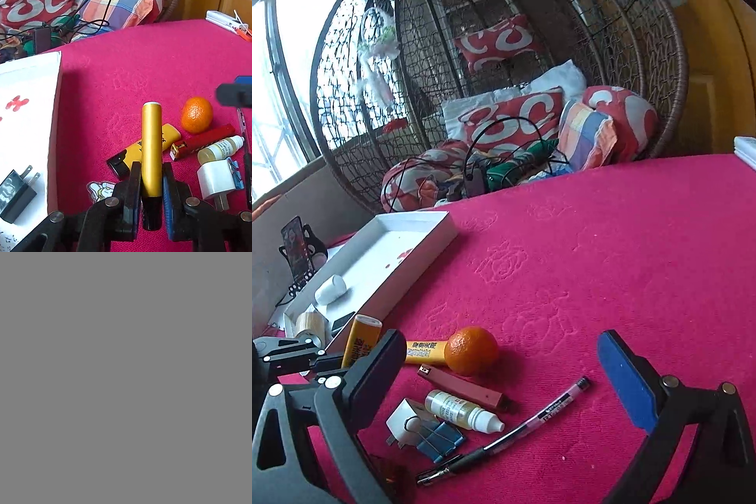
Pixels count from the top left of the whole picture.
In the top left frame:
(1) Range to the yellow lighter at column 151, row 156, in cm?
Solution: 9.9 centimetres
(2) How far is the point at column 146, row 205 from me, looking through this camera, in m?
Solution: 0.096 metres
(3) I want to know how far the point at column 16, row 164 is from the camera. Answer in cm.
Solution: 16.4 centimetres
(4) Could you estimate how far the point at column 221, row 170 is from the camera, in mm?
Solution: 130 millimetres
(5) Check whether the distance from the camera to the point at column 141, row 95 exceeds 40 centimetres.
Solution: no
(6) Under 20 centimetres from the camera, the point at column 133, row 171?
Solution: yes
